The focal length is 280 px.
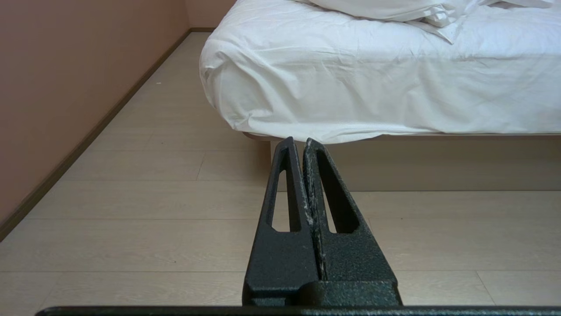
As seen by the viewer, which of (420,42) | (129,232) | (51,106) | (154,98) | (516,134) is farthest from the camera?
(154,98)

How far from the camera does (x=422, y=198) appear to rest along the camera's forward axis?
104.2 centimetres

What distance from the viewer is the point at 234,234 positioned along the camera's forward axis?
0.920 meters

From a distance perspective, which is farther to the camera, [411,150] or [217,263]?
[411,150]

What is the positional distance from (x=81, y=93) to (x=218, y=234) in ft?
3.101

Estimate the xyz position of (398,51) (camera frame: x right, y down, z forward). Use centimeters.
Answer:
(29.8, -27.3, 71.3)

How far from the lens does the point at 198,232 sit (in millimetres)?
928

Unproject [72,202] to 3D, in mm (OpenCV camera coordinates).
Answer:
(-764, 158, 1032)

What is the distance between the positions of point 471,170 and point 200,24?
8.507ft

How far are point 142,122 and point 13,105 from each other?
1.757ft

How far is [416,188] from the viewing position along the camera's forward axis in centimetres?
106.1

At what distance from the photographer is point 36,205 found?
102.1 cm

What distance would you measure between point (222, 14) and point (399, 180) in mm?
2369

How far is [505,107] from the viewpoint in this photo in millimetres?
772

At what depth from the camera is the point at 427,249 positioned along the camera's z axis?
87.7 cm

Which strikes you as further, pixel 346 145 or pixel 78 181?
pixel 78 181

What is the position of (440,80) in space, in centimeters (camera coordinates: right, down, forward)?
(41.9, -20.8, 73.9)

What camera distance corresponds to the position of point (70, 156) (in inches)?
46.97

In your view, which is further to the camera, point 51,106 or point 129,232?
point 51,106

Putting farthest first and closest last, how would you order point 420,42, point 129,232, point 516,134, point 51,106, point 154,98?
1. point 154,98
2. point 51,106
3. point 129,232
4. point 516,134
5. point 420,42

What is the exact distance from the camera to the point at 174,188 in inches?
42.71

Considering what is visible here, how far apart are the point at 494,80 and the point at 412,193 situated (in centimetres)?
47.1

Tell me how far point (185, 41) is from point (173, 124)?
1365 mm
